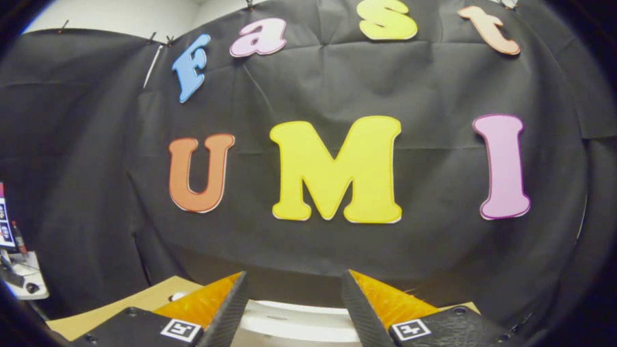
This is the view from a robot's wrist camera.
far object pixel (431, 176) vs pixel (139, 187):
Pixel (139, 187).
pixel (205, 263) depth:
667 millimetres.
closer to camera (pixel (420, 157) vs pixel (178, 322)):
Pixel (178, 322).
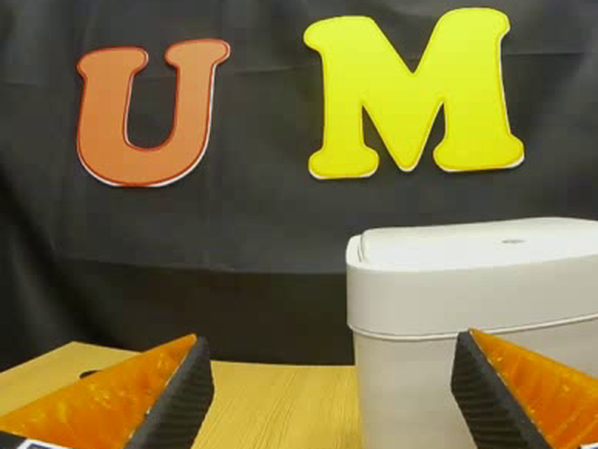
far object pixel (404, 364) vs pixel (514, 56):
Pixel (514, 56).
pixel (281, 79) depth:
727 millimetres.
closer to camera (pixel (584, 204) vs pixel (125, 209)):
Pixel (584, 204).
